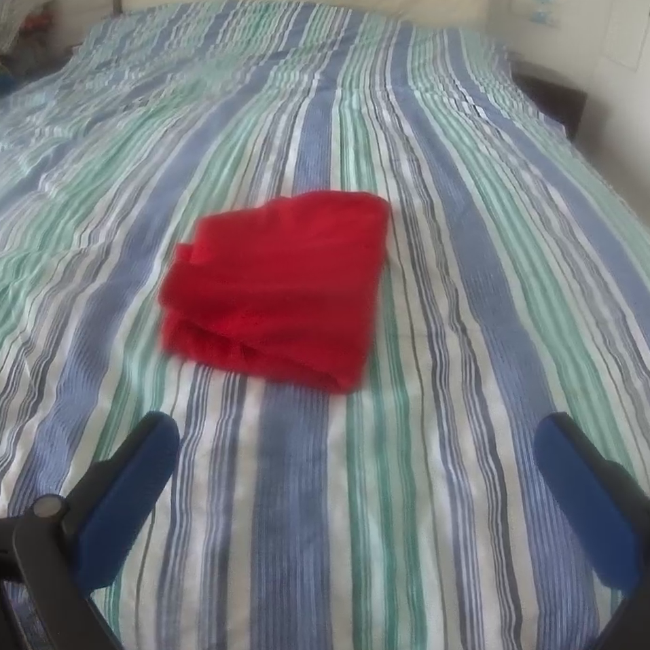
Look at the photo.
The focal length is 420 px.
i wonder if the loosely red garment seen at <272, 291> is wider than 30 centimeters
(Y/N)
N
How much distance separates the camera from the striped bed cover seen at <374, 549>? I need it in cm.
24.7 centimeters
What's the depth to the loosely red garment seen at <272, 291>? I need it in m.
0.346 meters
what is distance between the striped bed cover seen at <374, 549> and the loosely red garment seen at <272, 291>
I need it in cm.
21.8 centimeters
